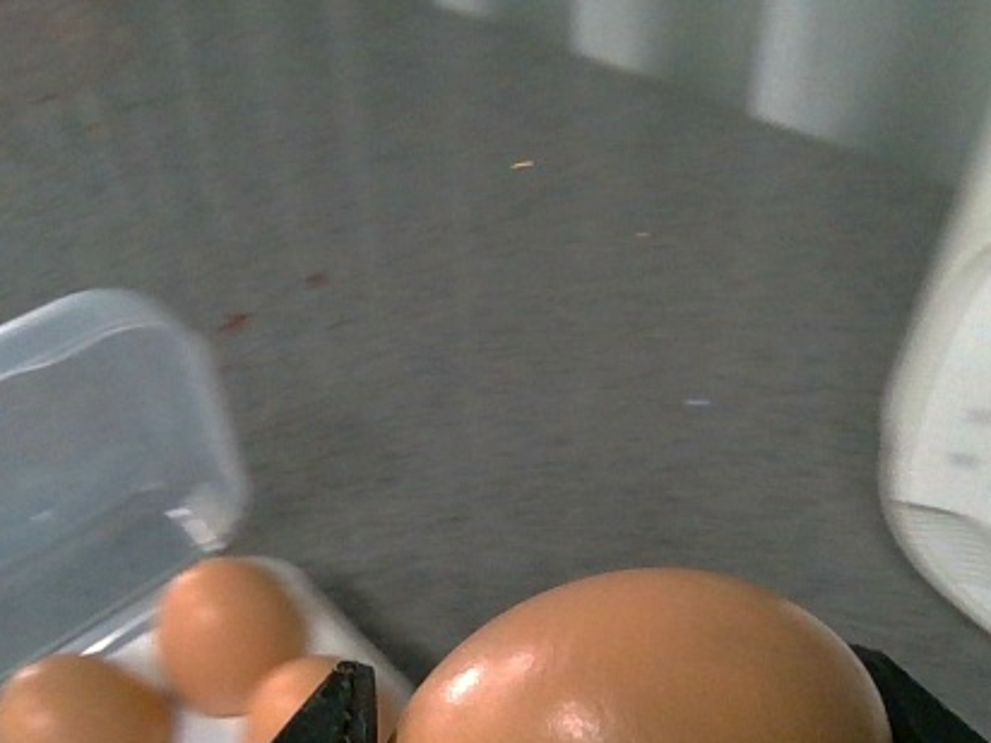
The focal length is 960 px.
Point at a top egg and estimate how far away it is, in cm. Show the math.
Location: (232, 623)
Endpoints: (172, 682), (276, 578)
Size in the image = sqrt((276 - 172)^2 + (682 - 578)^2) = 147 px
True size: about 4.0 cm
Distance = focal length * true size / size in the image = 960 * 4.0 / 147 = 26.1 cm
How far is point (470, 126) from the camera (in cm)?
60.2
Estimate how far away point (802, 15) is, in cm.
54.2
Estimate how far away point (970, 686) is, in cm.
29.9
